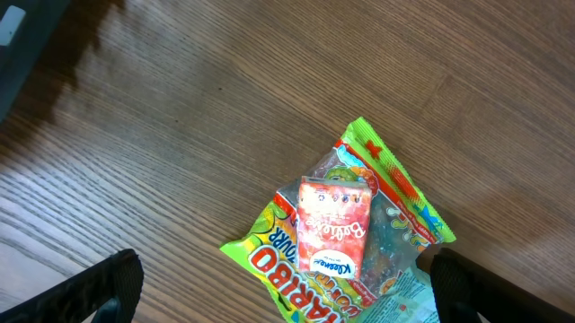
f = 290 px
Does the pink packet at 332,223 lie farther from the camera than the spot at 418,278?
No.
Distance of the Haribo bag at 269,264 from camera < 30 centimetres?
Yes.
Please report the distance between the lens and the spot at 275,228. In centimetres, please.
24.4 centimetres.
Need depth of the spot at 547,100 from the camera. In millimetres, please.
266 millimetres.
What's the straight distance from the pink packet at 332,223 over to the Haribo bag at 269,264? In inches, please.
2.8 inches.
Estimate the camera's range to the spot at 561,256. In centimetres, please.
29.2 centimetres.
